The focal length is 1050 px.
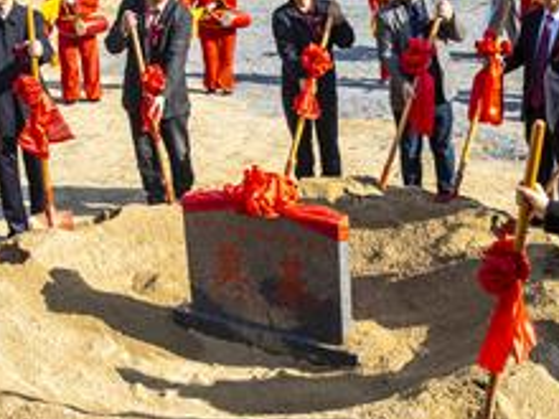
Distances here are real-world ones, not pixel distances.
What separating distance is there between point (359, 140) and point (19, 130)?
3.77m

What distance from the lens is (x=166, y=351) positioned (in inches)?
258

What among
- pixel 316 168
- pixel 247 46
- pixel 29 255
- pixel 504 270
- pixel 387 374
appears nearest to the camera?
pixel 504 270

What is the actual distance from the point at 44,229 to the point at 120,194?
229cm

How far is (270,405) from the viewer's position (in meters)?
5.81

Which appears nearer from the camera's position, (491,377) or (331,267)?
(491,377)

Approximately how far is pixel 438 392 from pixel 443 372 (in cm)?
62

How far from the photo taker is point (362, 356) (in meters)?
6.23

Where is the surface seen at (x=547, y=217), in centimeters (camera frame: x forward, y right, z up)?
(411, 106, -3)

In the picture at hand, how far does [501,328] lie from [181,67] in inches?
170

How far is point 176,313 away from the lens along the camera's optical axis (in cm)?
687

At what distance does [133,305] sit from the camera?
276 inches

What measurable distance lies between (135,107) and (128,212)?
87cm

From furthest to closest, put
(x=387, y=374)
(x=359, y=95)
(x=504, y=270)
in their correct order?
(x=359, y=95), (x=387, y=374), (x=504, y=270)

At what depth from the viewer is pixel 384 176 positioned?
25.9ft

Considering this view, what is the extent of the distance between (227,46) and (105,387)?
7.14m

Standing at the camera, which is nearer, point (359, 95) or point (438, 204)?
point (438, 204)

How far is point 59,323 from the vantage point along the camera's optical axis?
6.58 meters

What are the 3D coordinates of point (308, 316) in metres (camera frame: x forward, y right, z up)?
(6.25, 0.18, -0.64)

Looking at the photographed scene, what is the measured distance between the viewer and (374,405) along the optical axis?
195 inches

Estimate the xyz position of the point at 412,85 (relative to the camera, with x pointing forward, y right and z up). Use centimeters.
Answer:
(826, 105, 96)

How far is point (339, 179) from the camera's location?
8086 mm

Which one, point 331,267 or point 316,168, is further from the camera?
point 316,168
